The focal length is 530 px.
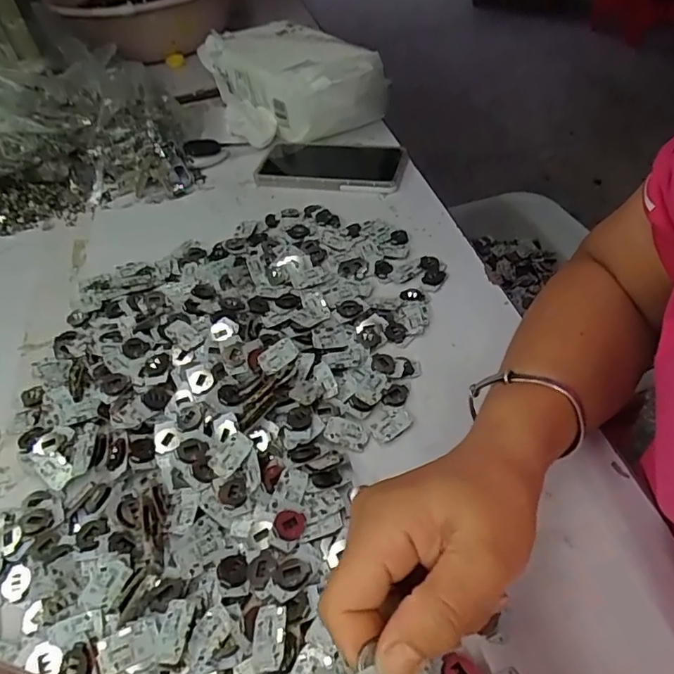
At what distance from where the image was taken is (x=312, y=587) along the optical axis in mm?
293

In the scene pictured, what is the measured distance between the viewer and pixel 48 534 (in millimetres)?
341

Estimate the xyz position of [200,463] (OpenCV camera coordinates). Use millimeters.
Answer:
(-89, 84, 354)

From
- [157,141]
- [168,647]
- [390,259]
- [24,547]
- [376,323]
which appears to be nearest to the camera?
[168,647]

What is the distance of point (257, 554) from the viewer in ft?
1.034

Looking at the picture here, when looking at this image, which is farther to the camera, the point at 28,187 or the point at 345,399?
the point at 28,187

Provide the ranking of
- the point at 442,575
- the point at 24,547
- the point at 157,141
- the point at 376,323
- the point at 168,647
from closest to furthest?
the point at 442,575, the point at 168,647, the point at 24,547, the point at 376,323, the point at 157,141

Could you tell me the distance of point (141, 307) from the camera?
0.464m

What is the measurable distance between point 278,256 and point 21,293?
0.254 metres

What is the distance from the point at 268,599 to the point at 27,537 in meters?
0.162

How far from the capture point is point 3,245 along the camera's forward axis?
23.24 inches

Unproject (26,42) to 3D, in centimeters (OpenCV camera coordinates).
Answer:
(-42.7, -40.5, 74.1)

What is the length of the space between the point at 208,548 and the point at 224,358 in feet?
0.456

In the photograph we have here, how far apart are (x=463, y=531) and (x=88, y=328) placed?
1.260 feet

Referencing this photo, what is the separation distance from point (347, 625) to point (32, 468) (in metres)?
0.283

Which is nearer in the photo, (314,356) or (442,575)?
(442,575)

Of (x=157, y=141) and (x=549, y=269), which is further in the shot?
(x=549, y=269)

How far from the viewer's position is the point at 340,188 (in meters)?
0.580

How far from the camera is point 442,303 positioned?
1.559 feet

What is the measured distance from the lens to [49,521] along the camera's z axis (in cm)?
34.5

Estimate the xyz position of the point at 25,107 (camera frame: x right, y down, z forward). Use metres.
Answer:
(-0.363, -0.268, 0.630)

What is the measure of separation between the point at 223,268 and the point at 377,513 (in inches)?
12.84

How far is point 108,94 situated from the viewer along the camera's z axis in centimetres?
63.6
